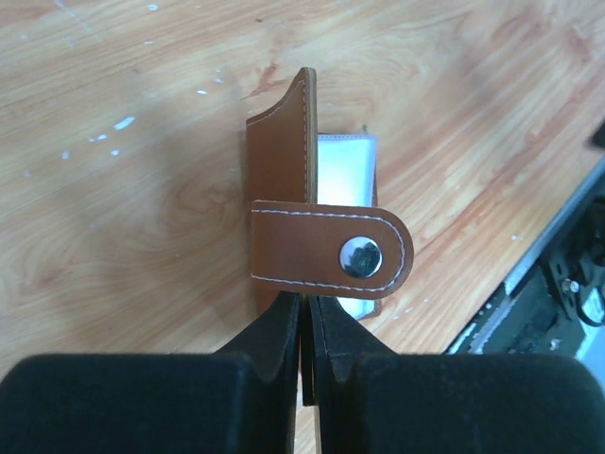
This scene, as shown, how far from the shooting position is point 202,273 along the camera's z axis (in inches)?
7.37

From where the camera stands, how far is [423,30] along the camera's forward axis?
0.27m

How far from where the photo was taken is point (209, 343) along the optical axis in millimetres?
188

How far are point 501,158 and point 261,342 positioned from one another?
294 mm

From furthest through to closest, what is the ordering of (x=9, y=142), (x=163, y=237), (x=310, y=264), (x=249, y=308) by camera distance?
(x=249, y=308)
(x=163, y=237)
(x=9, y=142)
(x=310, y=264)

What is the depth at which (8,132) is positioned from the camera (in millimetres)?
151

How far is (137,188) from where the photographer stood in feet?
0.57

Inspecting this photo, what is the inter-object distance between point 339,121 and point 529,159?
0.20 m

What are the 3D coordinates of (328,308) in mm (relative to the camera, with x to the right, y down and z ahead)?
(7, 22, 107)

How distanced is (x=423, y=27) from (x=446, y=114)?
0.06 metres

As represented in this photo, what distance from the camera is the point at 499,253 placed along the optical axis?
0.31 metres

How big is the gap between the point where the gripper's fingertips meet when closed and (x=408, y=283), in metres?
0.13

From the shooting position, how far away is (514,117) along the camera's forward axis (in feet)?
1.08

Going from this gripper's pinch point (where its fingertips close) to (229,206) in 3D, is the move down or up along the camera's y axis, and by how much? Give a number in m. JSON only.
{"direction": "up", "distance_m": 0.030}

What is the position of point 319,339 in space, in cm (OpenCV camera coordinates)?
(0.4, 2.4, 8.7)

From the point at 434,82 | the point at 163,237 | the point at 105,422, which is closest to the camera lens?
the point at 105,422

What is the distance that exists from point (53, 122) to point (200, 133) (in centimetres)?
5.8

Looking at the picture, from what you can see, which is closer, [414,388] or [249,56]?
[414,388]

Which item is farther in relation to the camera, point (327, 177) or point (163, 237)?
point (327, 177)

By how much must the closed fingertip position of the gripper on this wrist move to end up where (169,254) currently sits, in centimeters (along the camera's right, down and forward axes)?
(-6.0, -0.8, 3.1)

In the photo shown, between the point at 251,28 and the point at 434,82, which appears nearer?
the point at 251,28

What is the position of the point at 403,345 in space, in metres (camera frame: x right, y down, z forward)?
(0.063, 0.074, 0.252)

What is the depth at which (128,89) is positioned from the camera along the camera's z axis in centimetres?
17.4

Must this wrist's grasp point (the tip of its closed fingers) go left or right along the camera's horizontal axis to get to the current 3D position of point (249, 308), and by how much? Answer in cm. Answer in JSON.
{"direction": "left", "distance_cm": 2.8}

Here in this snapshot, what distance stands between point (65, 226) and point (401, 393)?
16.3 centimetres

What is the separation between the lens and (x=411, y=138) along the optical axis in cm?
26.3

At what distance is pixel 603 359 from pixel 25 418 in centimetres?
49.7
